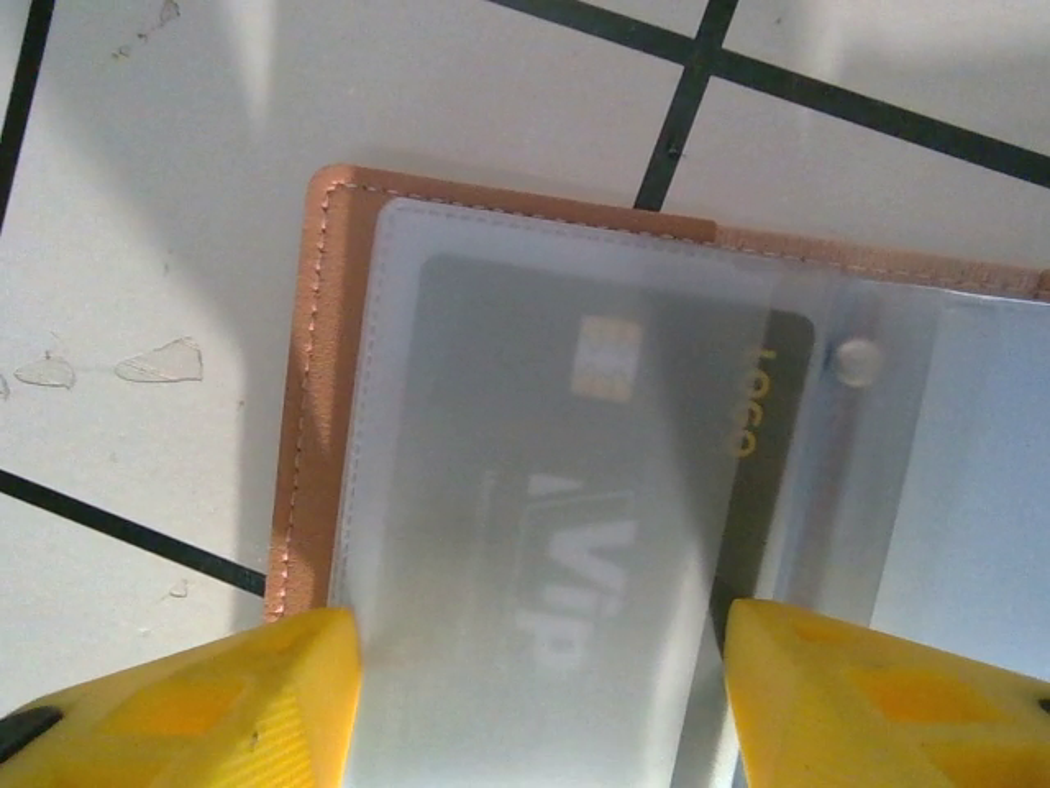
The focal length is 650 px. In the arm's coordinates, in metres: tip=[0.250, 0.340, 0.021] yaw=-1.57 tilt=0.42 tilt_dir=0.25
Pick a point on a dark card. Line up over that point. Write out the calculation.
Dark card: pixel (573, 493)
Spot straight below the gripper: (541, 626)
Gap right in the picture ≈ 0.005 m
Gap up in the picture ≈ 0.020 m
Picture right, in the arm's axes = (cos(yaw), sin(yaw)) = (cos(-1.57), sin(-1.57)) = (0.001, -1.000)
Picture up, in the arm's axes = (-sin(yaw), cos(yaw)) = (1.000, 0.001)
Move = gap right · picture right + gap up · picture up = 0.005 · (0.001, -1.000) + 0.020 · (1.000, 0.001) = (0.020, -0.005) m
Goal = tip + move = (0.250, 0.340) + (0.020, -0.005) = (0.270, 0.335) m
Length of the move = √(0.020² + (-0.005)²) = 0.021 m
Already lined up (within 0.02 m)? 0.021 ≥ 0.02, so no
